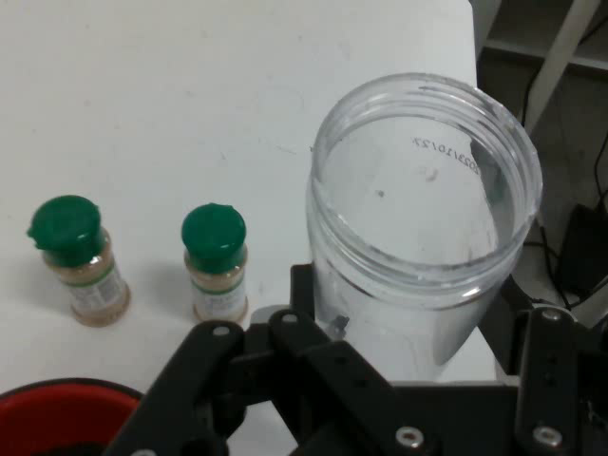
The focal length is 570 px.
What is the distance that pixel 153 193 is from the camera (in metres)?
0.456

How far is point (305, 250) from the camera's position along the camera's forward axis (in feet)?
1.430

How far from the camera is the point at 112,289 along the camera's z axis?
0.365 metres

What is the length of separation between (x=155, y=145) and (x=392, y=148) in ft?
1.137

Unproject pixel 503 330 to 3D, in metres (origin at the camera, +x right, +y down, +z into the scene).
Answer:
(0.056, 0.029, 0.164)

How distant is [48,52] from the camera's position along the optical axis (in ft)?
1.765

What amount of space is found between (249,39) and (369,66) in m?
0.121

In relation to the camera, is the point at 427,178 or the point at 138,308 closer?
the point at 427,178

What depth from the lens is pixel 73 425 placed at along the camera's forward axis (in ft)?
1.043

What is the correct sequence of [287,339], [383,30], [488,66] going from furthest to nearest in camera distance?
[488,66] > [383,30] > [287,339]

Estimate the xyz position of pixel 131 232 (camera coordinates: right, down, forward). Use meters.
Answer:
(-0.130, 0.004, 0.434)

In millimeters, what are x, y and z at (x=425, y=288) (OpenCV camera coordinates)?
(31, 16, 147)

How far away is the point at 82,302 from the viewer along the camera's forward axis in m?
0.360

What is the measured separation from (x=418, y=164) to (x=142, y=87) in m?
0.403

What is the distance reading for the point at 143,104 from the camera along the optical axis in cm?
51.0

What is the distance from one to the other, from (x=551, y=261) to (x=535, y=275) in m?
0.048

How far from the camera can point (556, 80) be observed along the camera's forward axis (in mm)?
1088

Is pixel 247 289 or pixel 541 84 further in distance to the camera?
pixel 541 84

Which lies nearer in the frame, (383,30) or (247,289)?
(247,289)

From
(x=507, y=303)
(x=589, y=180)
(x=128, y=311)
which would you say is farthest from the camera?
(x=589, y=180)

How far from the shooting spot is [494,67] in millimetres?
1420

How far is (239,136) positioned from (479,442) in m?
0.421
